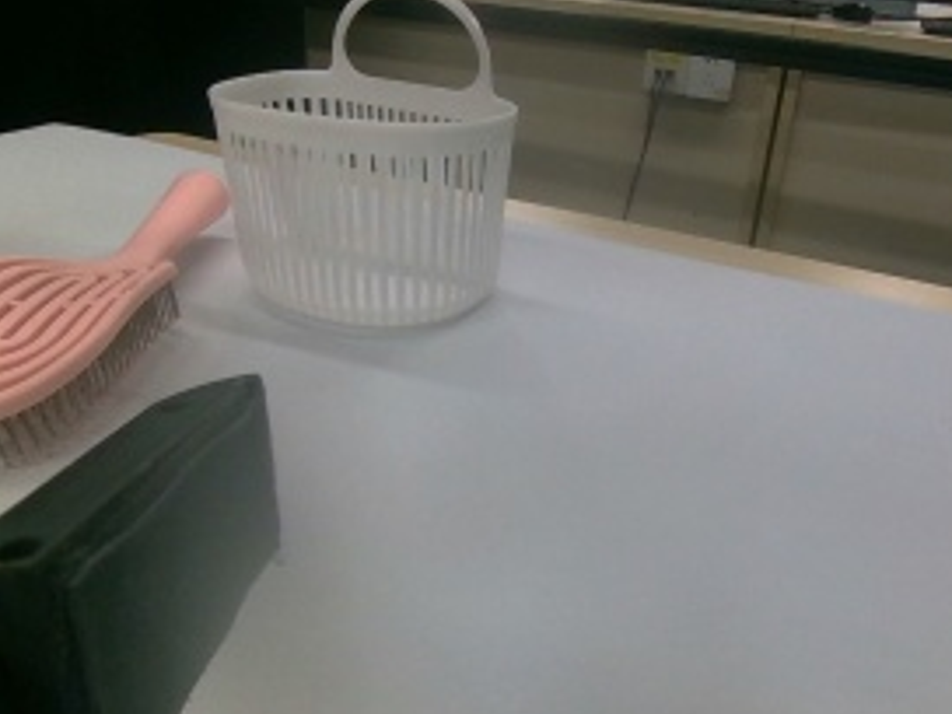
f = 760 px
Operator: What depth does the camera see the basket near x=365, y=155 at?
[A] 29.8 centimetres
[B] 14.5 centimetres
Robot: [A]
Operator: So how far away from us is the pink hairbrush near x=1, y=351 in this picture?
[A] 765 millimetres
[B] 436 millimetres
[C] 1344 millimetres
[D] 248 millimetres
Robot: [D]
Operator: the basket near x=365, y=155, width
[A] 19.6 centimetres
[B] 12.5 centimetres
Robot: [B]
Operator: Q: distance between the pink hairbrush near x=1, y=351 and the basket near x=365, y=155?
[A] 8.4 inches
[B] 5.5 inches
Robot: [B]
